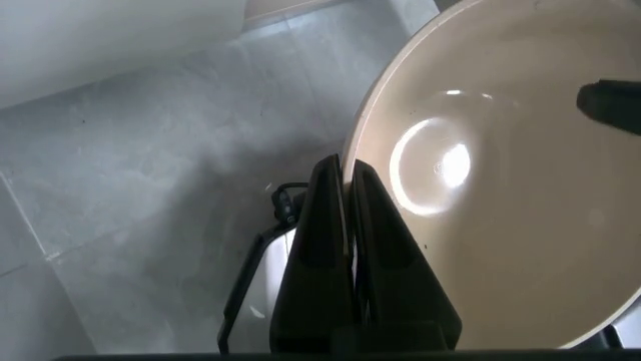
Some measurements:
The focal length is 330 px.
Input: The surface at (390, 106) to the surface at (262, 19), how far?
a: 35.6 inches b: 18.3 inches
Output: b
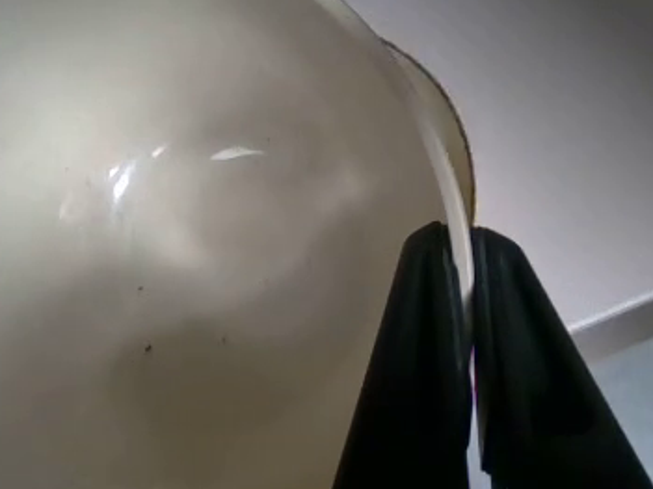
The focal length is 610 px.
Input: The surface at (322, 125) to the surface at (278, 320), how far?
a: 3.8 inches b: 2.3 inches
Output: b
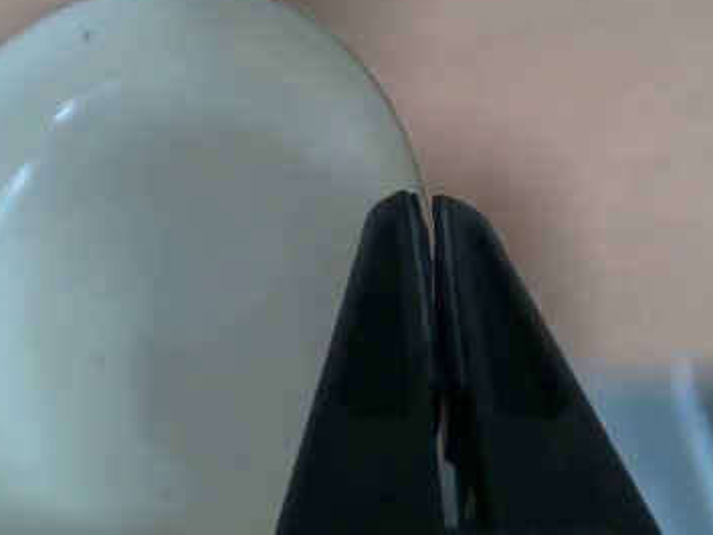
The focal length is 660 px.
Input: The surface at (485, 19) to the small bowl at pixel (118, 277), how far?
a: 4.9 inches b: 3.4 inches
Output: a
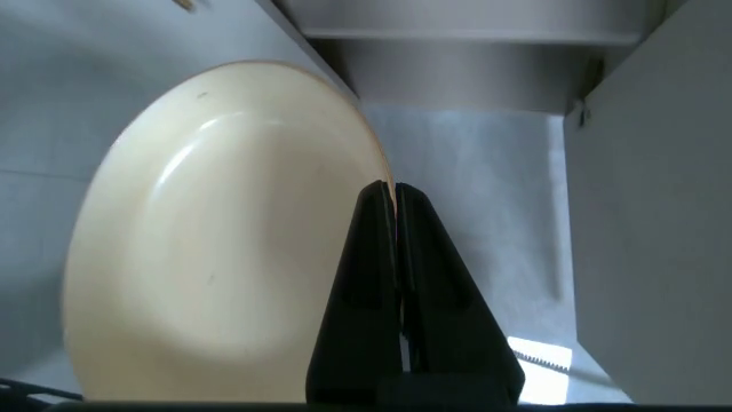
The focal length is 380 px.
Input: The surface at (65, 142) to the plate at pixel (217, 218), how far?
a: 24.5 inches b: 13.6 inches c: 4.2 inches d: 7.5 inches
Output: a
